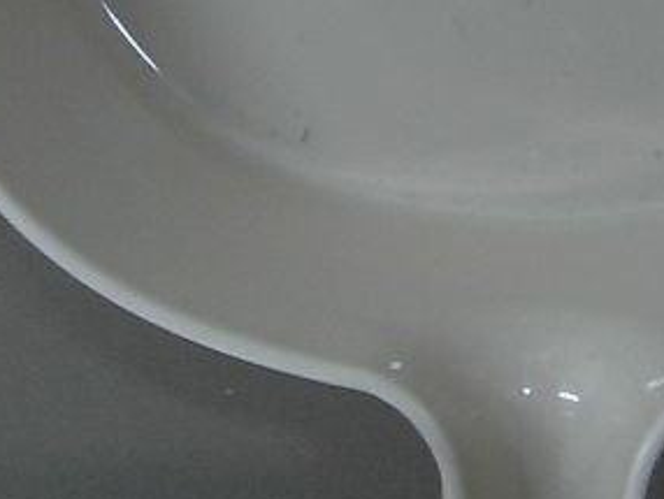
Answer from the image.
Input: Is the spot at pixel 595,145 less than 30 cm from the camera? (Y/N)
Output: Y.
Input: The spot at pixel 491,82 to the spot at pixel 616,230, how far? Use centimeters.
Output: 3.7 cm.
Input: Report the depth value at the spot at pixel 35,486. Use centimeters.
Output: 24.7 cm.
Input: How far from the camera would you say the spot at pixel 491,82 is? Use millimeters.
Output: 204 mm.
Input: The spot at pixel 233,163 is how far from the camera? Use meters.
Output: 0.213 m.
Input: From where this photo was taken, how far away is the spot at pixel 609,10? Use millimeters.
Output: 198 mm.
